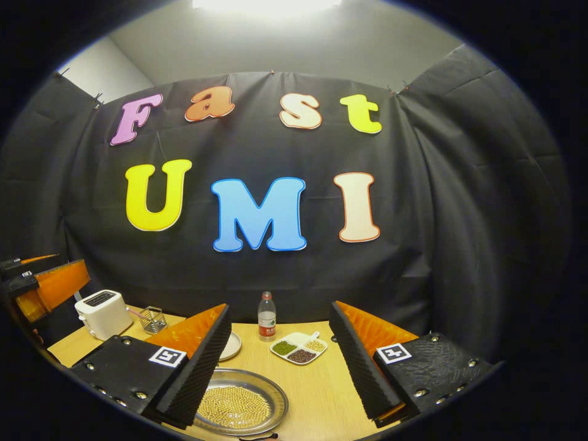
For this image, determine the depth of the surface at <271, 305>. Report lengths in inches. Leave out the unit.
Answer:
23
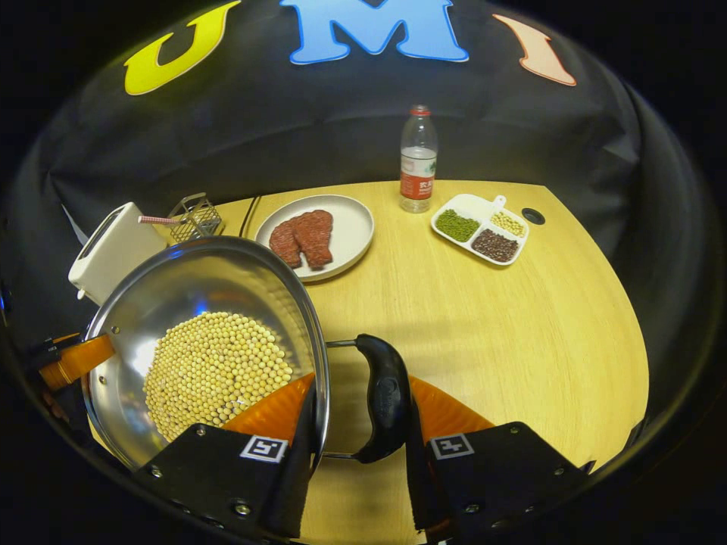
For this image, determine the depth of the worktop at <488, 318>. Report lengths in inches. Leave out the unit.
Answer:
11
